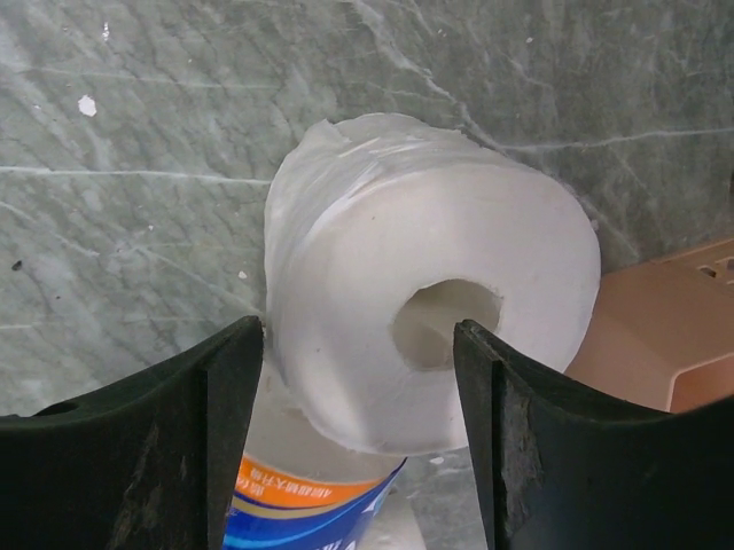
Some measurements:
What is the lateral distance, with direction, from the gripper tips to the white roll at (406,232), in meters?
0.012 m right.
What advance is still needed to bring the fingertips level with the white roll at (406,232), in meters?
0.007 m.
